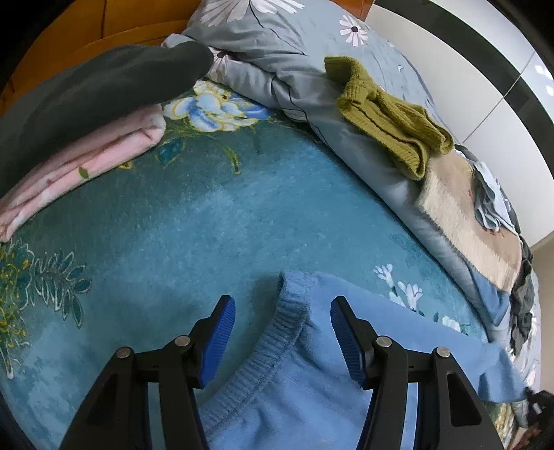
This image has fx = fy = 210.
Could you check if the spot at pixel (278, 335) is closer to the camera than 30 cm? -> yes
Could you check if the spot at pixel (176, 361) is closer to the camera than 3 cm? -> no
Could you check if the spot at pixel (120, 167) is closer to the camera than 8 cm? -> no
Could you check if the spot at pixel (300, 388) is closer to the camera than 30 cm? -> yes
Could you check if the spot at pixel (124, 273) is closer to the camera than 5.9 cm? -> no
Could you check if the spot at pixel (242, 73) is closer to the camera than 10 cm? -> no
